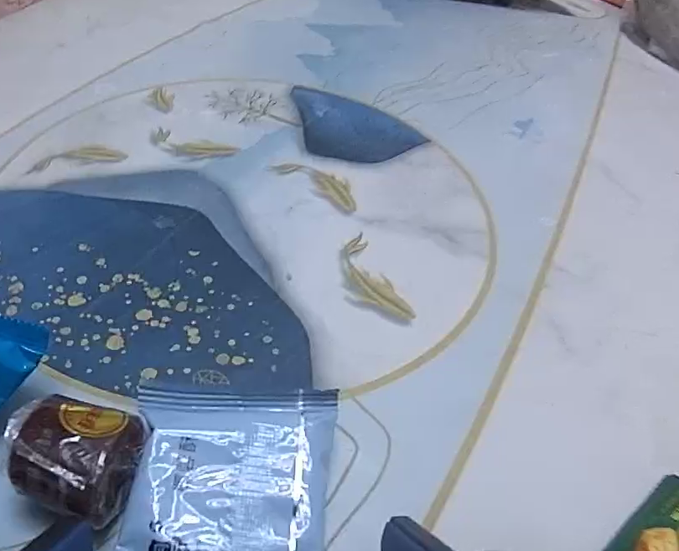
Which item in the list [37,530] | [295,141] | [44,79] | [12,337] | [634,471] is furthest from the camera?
[44,79]

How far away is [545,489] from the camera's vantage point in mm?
190

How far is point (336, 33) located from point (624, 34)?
1.153 feet

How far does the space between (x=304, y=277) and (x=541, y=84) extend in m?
0.287

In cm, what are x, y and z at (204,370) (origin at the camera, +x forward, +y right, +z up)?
(20.9, -4.6, -3.2)

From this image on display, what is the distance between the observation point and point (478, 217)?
294 mm

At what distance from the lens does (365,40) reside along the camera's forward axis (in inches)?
17.63

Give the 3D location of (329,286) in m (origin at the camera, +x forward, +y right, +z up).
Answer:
(0.246, -0.004, -0.004)

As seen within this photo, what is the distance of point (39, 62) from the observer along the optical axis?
38.9 cm

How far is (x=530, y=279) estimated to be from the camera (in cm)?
26.6

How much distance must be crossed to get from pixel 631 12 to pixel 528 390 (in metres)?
0.564

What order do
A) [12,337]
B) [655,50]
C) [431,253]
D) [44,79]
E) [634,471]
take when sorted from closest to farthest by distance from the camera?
[12,337] → [634,471] → [431,253] → [44,79] → [655,50]

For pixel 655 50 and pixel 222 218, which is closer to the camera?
pixel 222 218

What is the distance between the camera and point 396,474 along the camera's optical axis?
18.8 centimetres

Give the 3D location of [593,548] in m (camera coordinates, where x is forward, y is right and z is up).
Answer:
(0.175, 0.085, -0.083)

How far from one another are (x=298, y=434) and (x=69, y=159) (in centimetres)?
21.6

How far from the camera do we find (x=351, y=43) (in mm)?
438

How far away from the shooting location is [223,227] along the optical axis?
0.873 feet

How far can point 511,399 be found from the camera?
8.50 inches

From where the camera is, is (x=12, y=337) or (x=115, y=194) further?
(x=115, y=194)

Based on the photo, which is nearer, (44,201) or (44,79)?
(44,201)

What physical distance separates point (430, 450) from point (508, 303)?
82 mm

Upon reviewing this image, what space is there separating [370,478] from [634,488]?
0.316ft
